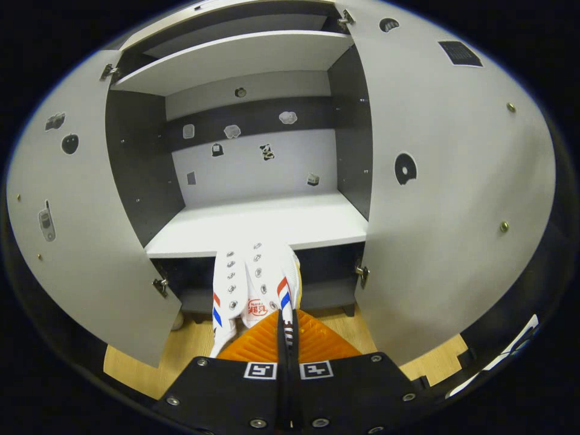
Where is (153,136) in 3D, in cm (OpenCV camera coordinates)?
(-38.1, -26.5, 39.5)

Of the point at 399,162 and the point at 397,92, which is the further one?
the point at 399,162

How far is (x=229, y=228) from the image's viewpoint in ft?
1.407

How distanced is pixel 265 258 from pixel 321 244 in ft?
0.692

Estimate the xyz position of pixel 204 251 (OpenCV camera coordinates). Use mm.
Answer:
(-172, 76, 355)

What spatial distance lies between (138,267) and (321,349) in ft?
1.356

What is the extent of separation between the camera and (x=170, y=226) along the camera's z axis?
45.7 centimetres

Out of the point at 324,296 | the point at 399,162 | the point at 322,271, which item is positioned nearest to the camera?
the point at 399,162

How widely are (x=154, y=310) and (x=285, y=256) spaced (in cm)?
39.5

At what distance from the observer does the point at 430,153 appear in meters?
0.148

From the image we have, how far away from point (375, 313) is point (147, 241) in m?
0.555

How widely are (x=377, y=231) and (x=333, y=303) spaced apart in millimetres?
268

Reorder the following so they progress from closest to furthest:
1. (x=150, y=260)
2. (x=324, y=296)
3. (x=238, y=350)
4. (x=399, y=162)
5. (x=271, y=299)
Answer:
(x=238, y=350)
(x=271, y=299)
(x=399, y=162)
(x=150, y=260)
(x=324, y=296)

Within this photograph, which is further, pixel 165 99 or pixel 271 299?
pixel 165 99

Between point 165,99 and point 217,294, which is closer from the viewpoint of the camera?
point 217,294

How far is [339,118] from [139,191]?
541mm

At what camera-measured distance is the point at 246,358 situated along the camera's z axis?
7.0 cm

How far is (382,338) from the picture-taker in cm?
28.5

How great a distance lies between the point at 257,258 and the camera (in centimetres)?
17.0

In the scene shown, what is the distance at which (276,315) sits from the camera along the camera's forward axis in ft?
0.391

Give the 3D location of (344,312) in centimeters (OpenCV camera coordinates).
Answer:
(17.3, 33.6, 52.2)

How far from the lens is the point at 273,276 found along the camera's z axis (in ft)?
0.500

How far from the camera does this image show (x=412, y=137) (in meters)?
0.167
